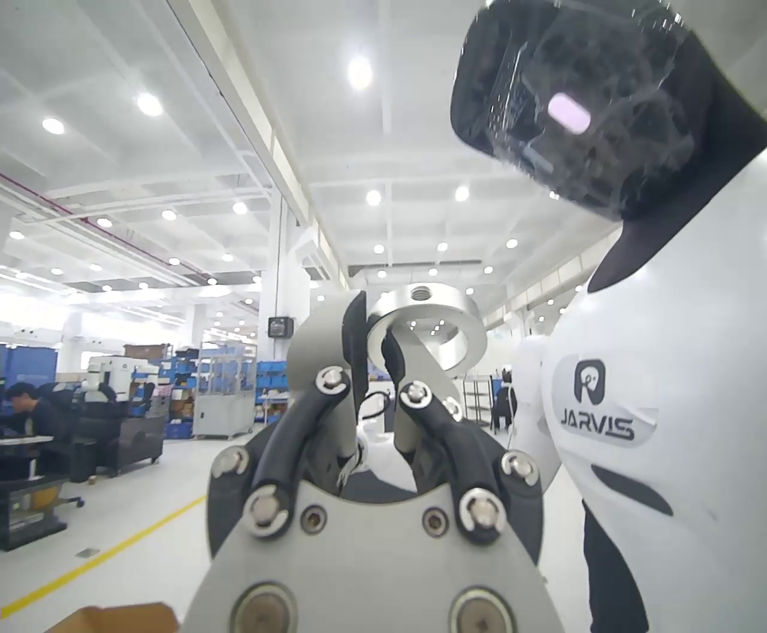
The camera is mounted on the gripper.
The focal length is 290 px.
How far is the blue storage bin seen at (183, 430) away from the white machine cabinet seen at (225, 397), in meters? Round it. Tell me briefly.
roughly 1.01 m

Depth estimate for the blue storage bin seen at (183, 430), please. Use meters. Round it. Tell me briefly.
Approximately 5.35 m.

